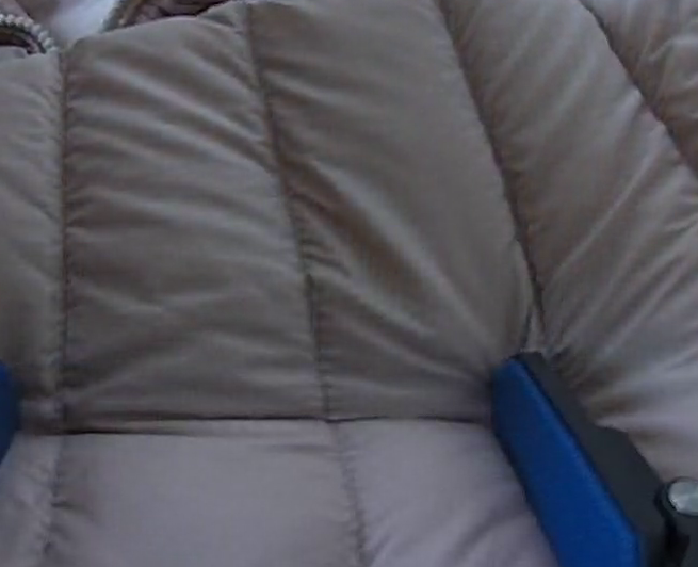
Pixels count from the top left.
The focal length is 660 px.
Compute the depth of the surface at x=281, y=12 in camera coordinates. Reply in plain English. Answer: From the viewpoint of this photo, the surface at x=281, y=12 is 13.7cm away.
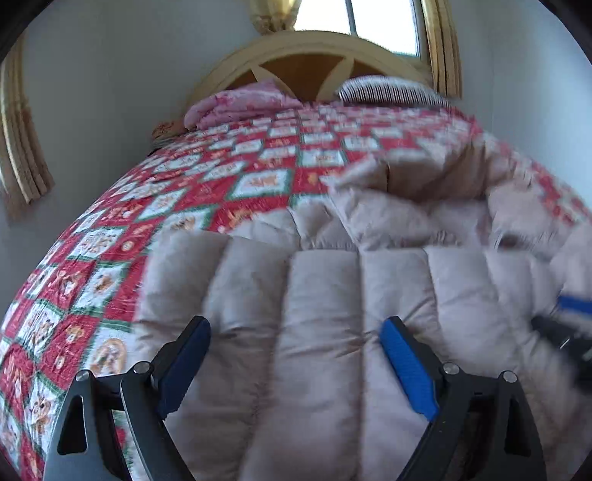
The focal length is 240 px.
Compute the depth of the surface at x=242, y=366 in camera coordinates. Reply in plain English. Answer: From the viewpoint of this photo, the surface at x=242, y=366 is 9.8cm away.
